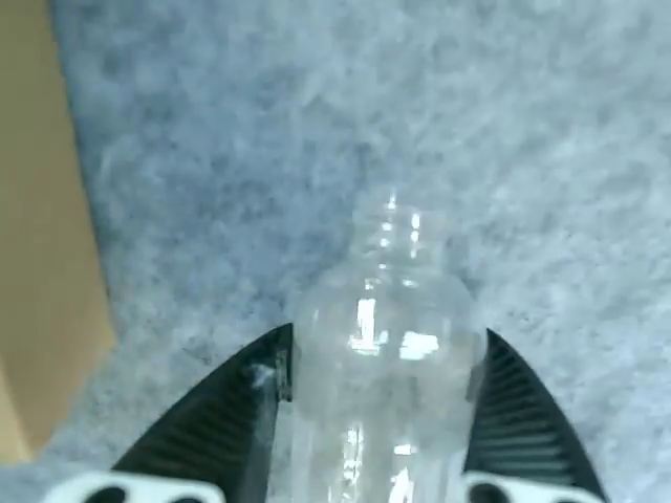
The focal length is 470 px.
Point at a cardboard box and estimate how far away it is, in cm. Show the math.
Location: (57, 335)
Endpoints: (57, 56), (57, 424)
Apparent span = 424 − 56 = 368 px
Physical span ≈ 7.7 cm
Depth = focal length × physical span ÷ apparent span = 470 × 7.7 ÷ 368 = 9.8 cm
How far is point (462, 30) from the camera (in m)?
0.097
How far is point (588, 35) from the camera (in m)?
0.096
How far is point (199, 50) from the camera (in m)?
0.100
